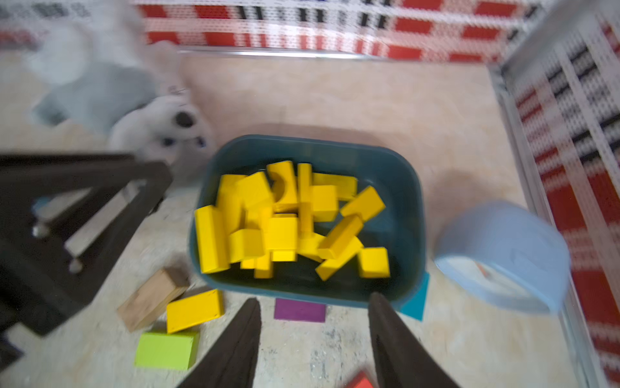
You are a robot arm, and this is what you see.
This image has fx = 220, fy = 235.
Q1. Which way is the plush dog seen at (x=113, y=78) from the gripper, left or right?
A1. Confirmed: left.

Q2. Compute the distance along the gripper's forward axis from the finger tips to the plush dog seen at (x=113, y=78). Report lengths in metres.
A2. Looks like 0.209 metres.

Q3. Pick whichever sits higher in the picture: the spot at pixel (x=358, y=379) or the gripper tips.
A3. In the picture, the gripper tips appear higher than the spot at pixel (x=358, y=379).

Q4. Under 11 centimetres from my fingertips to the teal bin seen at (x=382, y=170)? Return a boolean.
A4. false

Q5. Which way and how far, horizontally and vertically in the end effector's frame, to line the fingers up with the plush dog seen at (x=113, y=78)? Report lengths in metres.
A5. It's 0.230 metres left and 0.084 metres up.

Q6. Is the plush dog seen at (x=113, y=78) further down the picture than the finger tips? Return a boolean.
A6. False.

